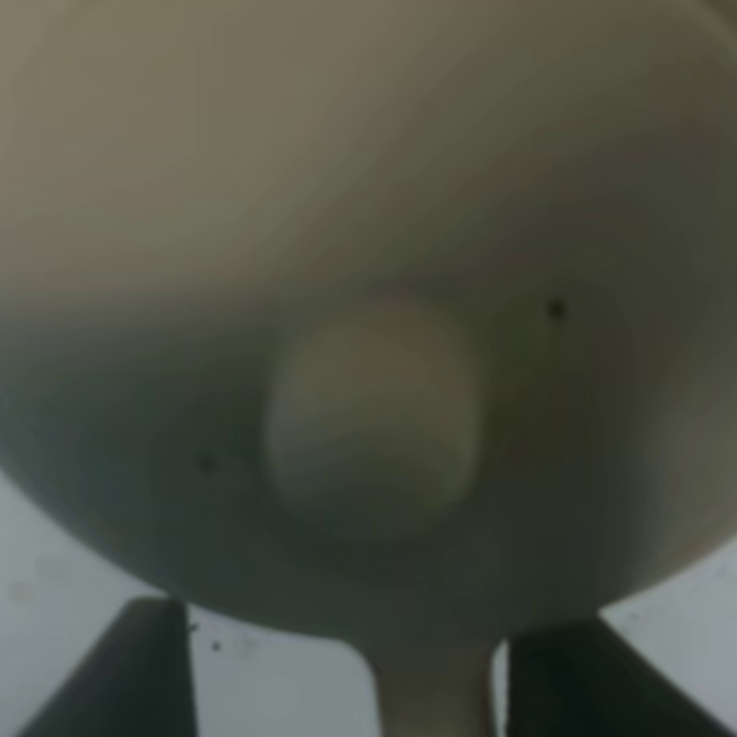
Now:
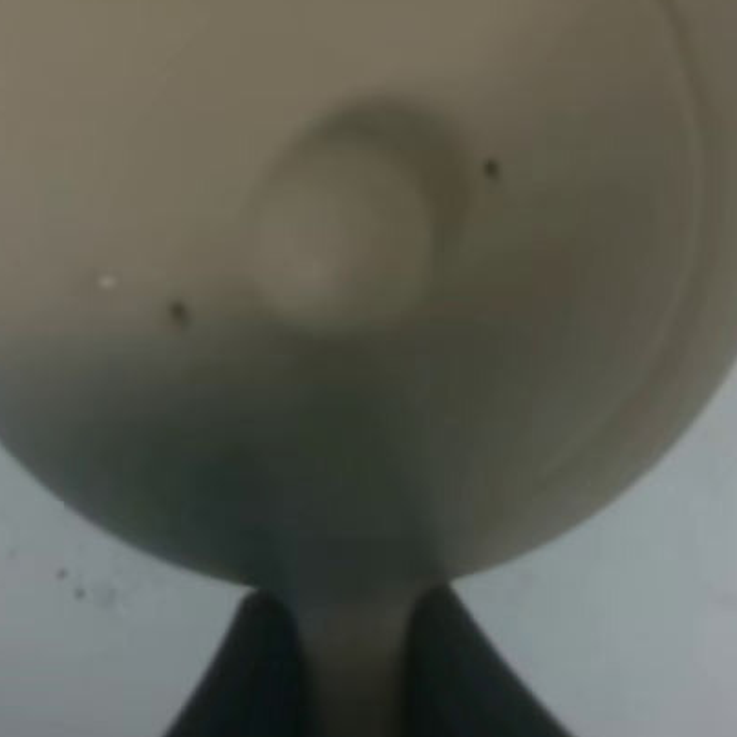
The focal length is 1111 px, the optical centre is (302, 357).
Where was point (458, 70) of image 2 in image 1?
out of view
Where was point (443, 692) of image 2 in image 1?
on the gripper
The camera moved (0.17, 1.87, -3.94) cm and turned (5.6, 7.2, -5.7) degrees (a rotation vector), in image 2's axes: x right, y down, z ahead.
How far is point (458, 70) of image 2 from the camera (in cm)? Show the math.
In image 1: out of view, so can't triangulate
Estimated depth ≈ 15.8 cm
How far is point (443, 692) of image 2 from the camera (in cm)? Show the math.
In image 1: it moves with the camera, so can't triangulate
Estimated depth ≈ 9.2 cm
